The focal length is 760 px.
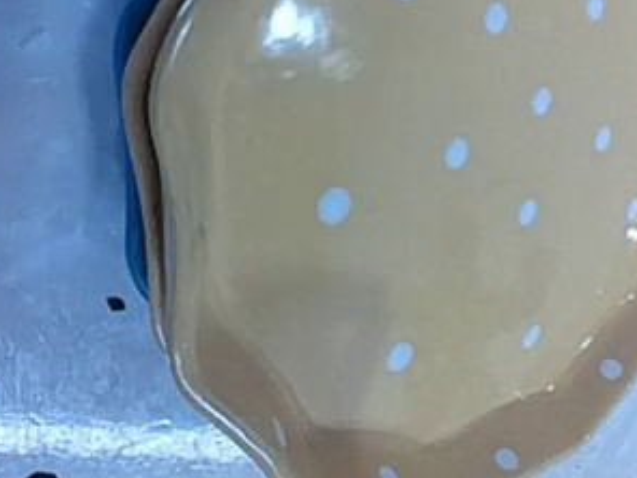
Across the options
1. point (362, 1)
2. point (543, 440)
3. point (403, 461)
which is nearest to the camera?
point (362, 1)

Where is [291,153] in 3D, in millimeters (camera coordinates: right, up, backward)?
(-5, 16, -146)

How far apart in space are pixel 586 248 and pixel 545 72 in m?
0.058

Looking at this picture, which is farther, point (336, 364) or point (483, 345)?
point (483, 345)

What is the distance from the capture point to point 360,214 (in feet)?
0.509

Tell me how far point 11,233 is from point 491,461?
13.7cm

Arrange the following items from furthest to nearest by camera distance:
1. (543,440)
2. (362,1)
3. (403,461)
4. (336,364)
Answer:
(543,440) → (403,461) → (336,364) → (362,1)

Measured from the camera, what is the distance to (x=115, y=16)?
166 mm

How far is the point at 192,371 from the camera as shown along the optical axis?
140 millimetres

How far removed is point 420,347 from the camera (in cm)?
17.8

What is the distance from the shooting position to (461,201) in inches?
6.64

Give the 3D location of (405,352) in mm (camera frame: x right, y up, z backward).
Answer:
(20, -27, -176)

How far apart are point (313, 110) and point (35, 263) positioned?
8.3 centimetres

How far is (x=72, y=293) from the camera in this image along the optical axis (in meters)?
0.186

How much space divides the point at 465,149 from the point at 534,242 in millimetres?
39

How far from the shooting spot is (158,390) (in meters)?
0.207

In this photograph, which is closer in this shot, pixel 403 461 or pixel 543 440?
pixel 403 461

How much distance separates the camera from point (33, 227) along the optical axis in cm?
17.6

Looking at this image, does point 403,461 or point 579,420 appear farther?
point 579,420

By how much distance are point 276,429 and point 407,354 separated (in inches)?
1.45

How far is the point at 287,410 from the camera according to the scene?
15.9 centimetres

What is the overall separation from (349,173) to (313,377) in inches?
1.74

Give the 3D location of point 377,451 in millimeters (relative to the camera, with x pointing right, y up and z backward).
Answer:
(14, -52, -182)
